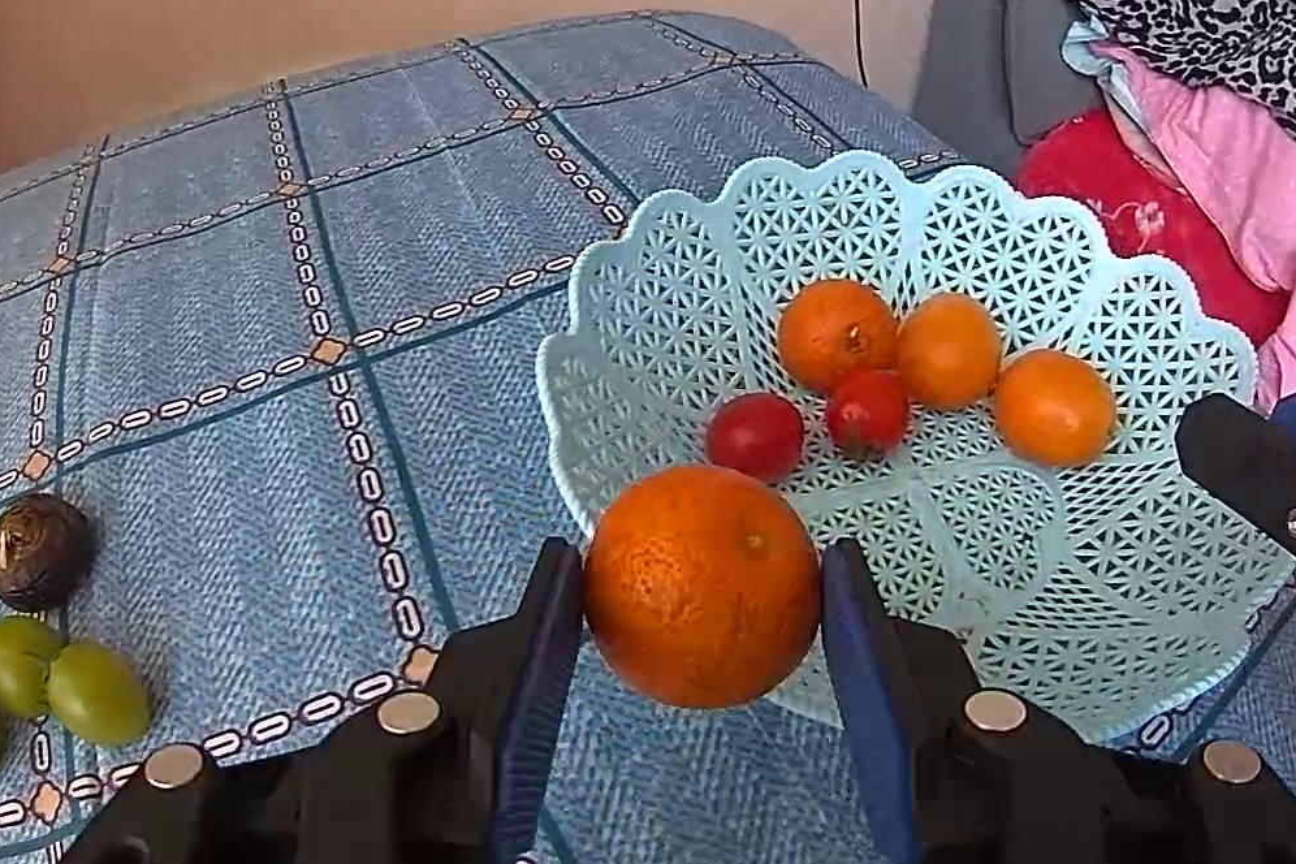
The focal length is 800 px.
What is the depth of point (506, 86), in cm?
42.2
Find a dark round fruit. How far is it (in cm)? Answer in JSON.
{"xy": [38, 548], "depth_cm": 17.7}
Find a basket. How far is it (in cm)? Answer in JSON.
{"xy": [1135, 630], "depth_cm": 17.9}
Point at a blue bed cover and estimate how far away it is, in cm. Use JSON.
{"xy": [211, 344], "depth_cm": 26.6}
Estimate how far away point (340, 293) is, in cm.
29.0
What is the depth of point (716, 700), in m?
0.111
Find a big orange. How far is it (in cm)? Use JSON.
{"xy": [702, 584], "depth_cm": 10.7}
